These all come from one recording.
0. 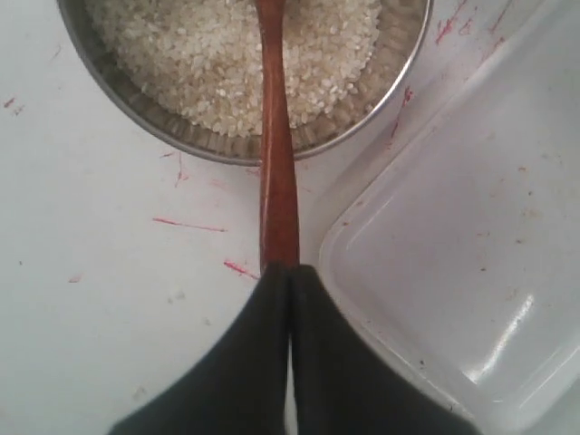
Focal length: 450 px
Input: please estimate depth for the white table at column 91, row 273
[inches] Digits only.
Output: 9.0
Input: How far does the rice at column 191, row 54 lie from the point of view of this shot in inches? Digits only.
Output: 7.5
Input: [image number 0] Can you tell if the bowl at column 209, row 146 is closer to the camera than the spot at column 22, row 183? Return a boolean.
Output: true
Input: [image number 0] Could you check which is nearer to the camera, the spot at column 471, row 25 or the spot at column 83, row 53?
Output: spot at column 83, row 53
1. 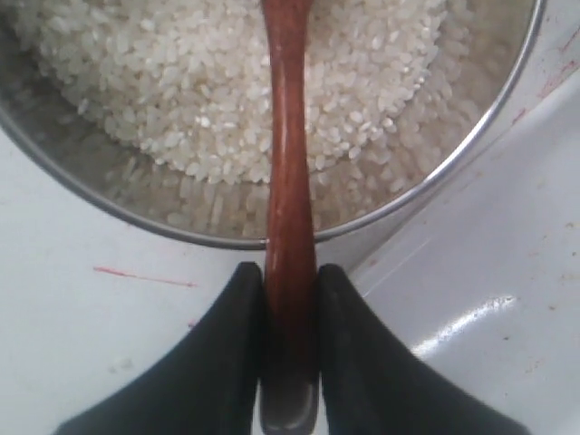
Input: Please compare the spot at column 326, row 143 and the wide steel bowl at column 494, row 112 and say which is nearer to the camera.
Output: wide steel bowl at column 494, row 112
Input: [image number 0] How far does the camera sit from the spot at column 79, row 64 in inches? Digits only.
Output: 8.6
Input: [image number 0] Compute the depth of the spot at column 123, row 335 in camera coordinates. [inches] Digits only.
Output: 9.2
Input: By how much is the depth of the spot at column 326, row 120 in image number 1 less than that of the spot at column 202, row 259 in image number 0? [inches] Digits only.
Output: 3.9
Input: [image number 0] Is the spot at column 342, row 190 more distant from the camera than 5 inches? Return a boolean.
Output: true
